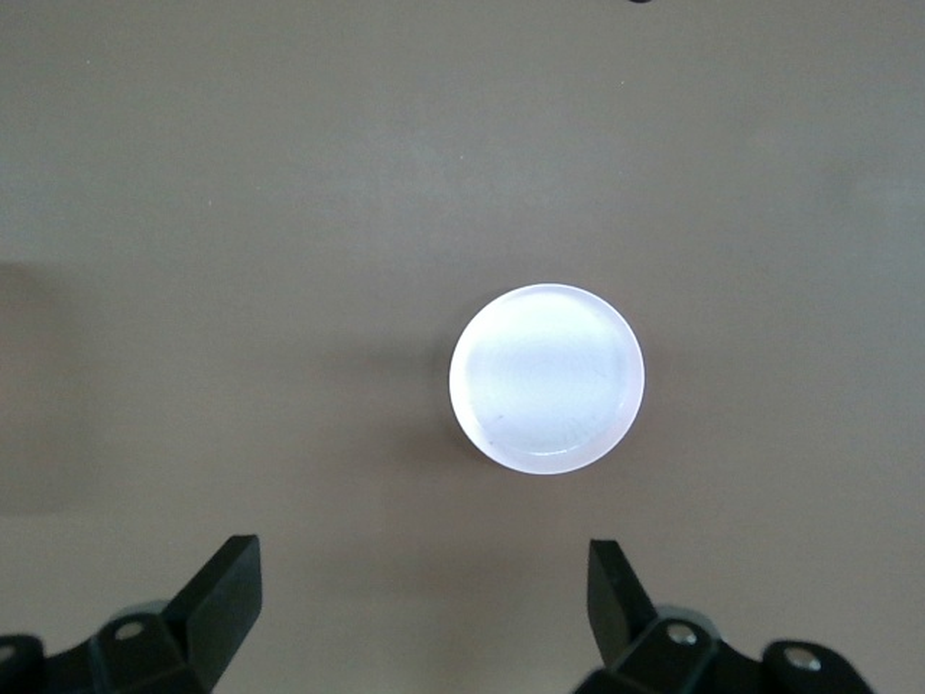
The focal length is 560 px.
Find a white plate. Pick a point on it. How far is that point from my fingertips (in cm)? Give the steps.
Where the fingertips would meet: pixel (429, 553), depth: about 16.4 cm
White plate: pixel (547, 375), depth: about 54.7 cm
Forward = object depth - fingertip depth = 54.7 - 16.4 = 38.3 cm
Right of the fingertips: about 9.0 cm
Down from the fingertips: about -3.5 cm
Total distance = sqrt(forward^2 + right^2 + down^2) = sqrt(38.3^2 + 9.0^2 + (-3.5)^2) = 39.5 cm
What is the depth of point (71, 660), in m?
0.105
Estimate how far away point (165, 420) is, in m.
0.558
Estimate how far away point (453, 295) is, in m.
0.540
